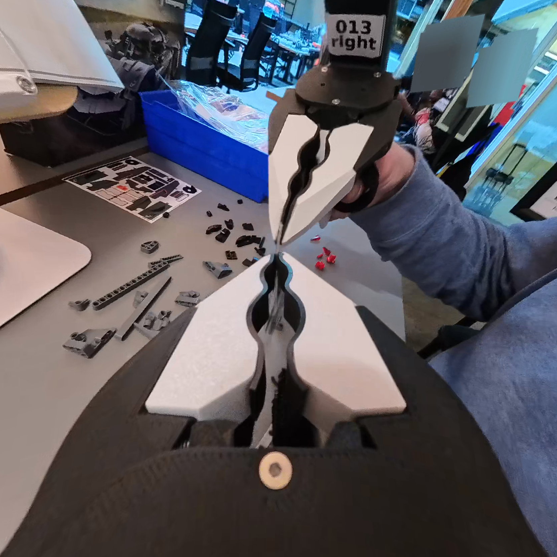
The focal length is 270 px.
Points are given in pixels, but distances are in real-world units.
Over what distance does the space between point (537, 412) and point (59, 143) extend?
67.9 cm

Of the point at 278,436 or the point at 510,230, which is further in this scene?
the point at 510,230

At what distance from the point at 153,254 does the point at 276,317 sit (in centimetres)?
19.1

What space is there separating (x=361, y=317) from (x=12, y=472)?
10.46 inches

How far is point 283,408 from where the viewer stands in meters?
0.28

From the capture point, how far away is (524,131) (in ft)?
10.91

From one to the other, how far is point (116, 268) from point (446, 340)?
513 mm

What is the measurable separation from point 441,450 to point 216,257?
38.3 cm

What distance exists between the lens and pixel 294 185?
175 millimetres

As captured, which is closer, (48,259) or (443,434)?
(443,434)

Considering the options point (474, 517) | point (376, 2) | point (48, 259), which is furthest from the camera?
point (48, 259)

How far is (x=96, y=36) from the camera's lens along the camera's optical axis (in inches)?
16.34

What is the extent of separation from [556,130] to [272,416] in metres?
4.55

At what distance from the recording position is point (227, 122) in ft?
1.84

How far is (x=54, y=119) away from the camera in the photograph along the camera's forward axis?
40.6 centimetres

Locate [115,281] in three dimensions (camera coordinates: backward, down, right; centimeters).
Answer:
(-32.3, 0.4, -19.7)

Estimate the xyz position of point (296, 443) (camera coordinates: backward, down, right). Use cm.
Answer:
(-25.7, 16.1, 1.7)

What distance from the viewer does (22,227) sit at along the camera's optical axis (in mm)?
330

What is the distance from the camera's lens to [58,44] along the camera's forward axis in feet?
0.86

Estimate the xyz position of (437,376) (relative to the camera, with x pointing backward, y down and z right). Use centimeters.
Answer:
(-7.1, 2.6, 4.2)

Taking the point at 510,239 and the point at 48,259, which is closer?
the point at 48,259

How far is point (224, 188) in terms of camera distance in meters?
0.57

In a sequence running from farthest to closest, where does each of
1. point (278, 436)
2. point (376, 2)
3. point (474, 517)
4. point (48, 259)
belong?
point (48, 259) > point (278, 436) > point (376, 2) > point (474, 517)
